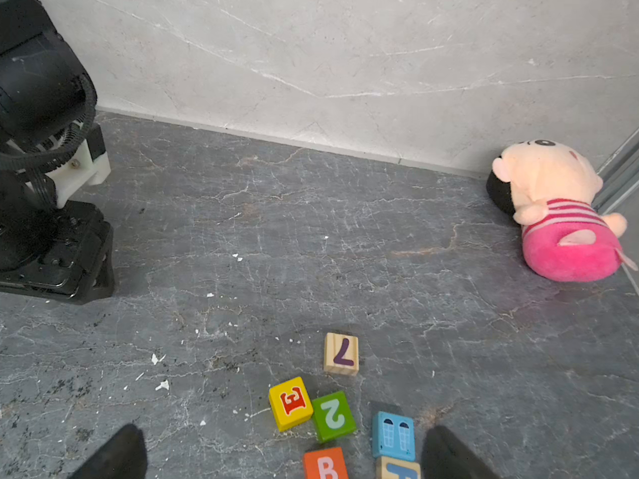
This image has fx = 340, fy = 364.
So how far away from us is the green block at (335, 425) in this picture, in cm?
The green block at (335, 425) sits about 27.0 centimeters away.
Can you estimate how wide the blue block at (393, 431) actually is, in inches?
Best guess: 1.3 inches.
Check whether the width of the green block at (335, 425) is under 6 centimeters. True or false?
True.
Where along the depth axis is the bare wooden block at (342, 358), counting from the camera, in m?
0.305 meters.
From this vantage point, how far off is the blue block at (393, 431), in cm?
Around 26.8 centimeters.
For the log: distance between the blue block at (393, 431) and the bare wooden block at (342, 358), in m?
About 0.066 meters.
